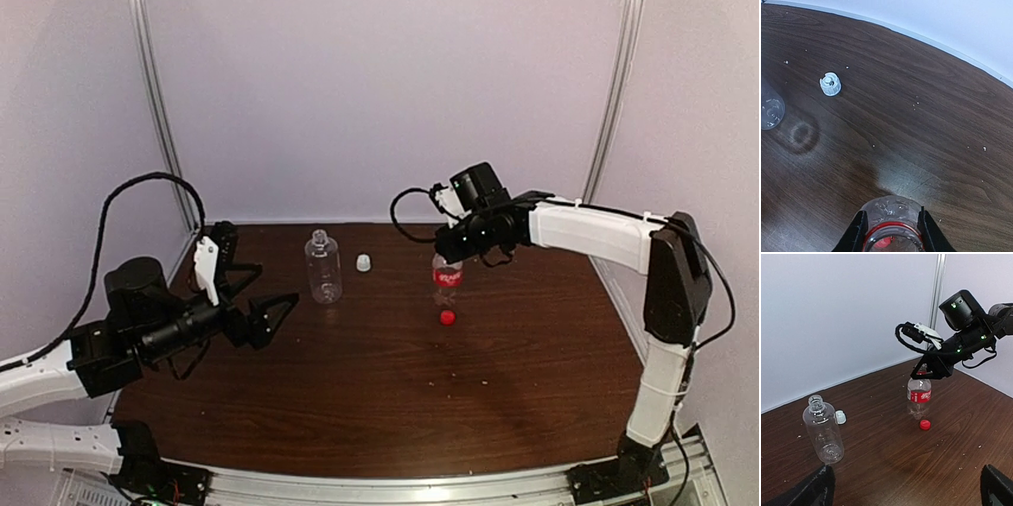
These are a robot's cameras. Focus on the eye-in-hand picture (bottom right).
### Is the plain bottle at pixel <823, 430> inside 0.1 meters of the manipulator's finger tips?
No.

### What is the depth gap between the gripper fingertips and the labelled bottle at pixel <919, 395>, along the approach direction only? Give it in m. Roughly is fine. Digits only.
0.33

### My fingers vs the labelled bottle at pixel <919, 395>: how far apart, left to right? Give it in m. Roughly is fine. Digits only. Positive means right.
0.03

